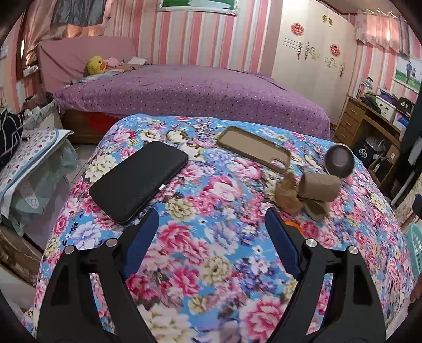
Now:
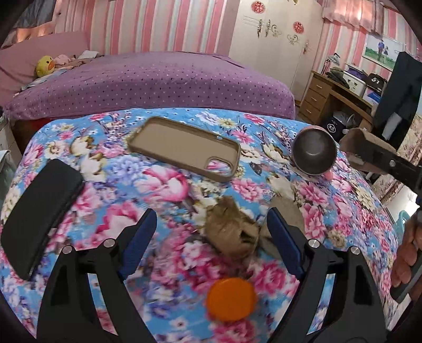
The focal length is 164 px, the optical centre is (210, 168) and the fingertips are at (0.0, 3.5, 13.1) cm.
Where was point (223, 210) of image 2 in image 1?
[287, 181]
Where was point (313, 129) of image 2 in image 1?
[340, 145]
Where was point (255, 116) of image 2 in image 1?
[299, 135]
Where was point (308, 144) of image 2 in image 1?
[336, 157]
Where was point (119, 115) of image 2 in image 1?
[202, 121]
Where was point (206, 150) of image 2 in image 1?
[269, 153]
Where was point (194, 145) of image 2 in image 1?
[262, 149]
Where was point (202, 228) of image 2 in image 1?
[270, 196]
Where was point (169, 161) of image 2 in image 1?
[247, 155]
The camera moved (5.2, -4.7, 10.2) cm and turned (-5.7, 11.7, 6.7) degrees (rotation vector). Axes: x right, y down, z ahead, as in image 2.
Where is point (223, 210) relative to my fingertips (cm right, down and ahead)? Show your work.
Match in image 1: (287, 181)
Lens distortion: small
Corrected for the turn = (287, 181) rotated by (5.7, -11.7, -6.7) degrees = (249, 158)
Shift in y = 158 - 210 = -52 px
Pixels from centre = 158 - 168 = -10 px
Depth = (focal length * move down - pixels from centre * move ahead) / shift = (164 * (-4.7) - (-10) * 10.2) / (-52) = (-770.8 - (-102)) / (-52) = -668.8 / (-52) = 12.9 cm
Right of the camera ≈ 1.1 cm
Down from the camera ≈ 3.5 cm
From the fingertips = (right, down, depth) - fingertips = (1.1, 3.5, 12.9) - (0.0, 3.5, 13.1) = (1.1, 0.0, -0.2) cm
Between the fingers? yes
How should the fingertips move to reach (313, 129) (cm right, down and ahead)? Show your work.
Match in image 1: (340, 145)
Lens distortion: too large to triangulate
Depth ≈ 20.3 cm
Right of the camera ≈ 15.2 cm
Down from the camera ≈ -5.8 cm
From the fingertips = (right, down, depth) - fingertips = (15.2, -5.8, 20.3) - (0.0, 3.5, 13.1) = (15.2, -9.3, 7.2) cm
Between the fingers? no
